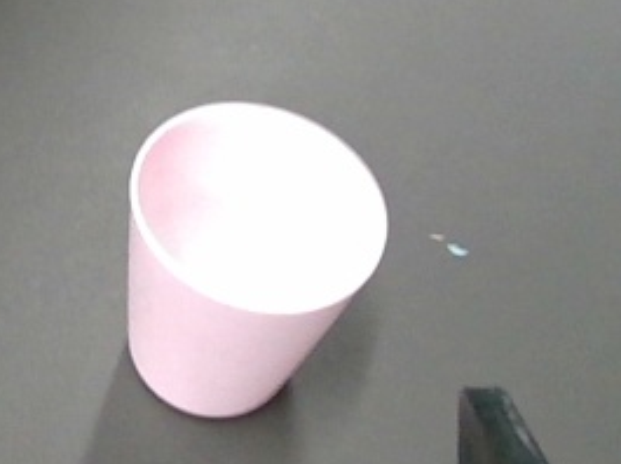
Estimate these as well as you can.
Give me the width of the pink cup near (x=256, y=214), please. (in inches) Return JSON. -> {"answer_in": 2.7}
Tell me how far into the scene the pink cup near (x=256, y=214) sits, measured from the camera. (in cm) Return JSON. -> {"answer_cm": 30.3}
